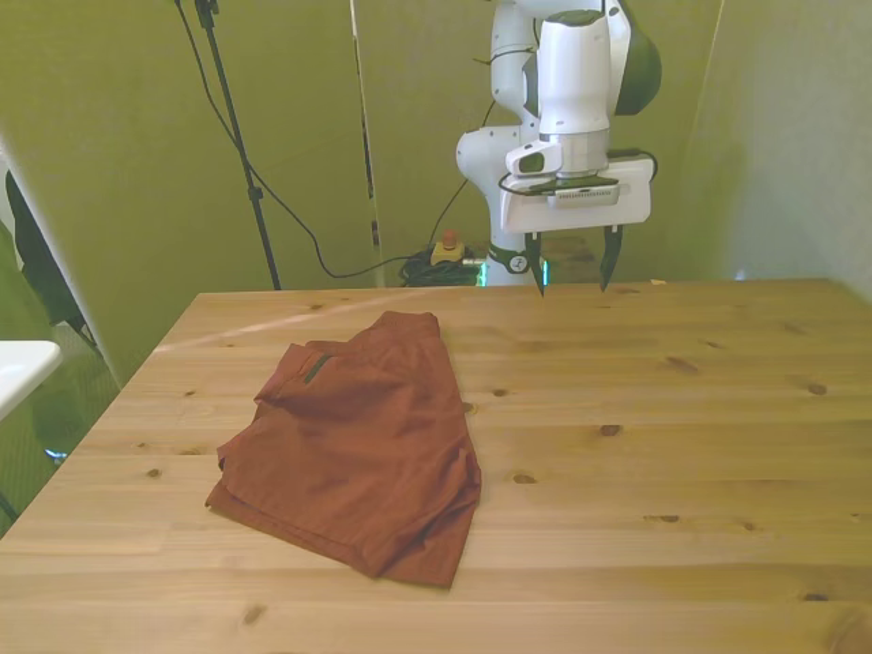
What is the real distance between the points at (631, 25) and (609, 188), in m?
0.234
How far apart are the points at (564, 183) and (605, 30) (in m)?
0.172
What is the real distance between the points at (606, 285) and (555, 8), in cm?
42.7
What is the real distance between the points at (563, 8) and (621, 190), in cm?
32.1
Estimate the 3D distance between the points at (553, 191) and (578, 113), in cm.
10.1
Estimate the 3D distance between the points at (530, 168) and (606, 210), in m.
0.121
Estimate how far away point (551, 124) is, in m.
0.650
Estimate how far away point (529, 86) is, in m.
0.681
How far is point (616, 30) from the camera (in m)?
0.725
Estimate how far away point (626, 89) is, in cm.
68.9
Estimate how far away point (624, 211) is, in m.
0.700
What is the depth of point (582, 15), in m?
0.607
